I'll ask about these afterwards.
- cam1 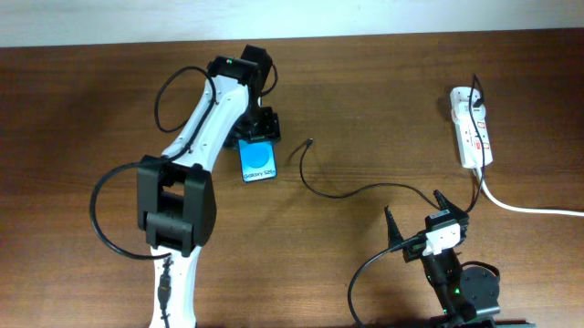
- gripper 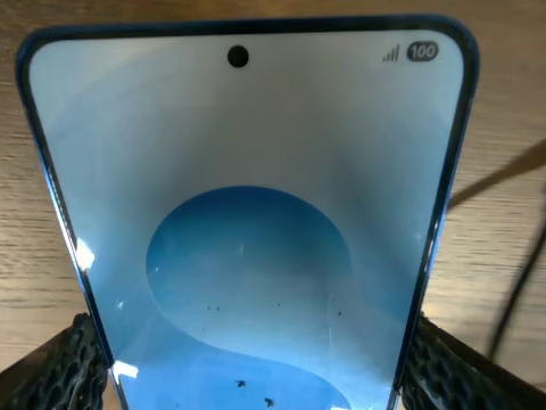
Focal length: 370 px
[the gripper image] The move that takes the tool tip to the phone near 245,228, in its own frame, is 0.1 cm left, 3.6 cm up and 0.7 cm back.
